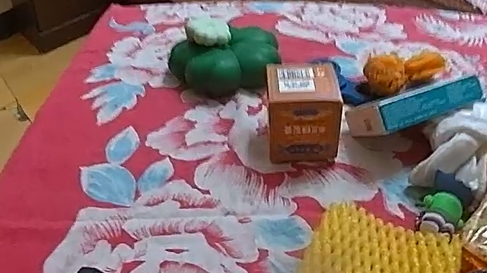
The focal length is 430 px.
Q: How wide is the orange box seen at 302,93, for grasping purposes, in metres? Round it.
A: 0.04 m
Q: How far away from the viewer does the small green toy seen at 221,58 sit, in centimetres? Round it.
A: 33 cm
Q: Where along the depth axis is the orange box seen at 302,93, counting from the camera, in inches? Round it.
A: 10 in
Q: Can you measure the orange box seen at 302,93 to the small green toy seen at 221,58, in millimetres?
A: 103 mm
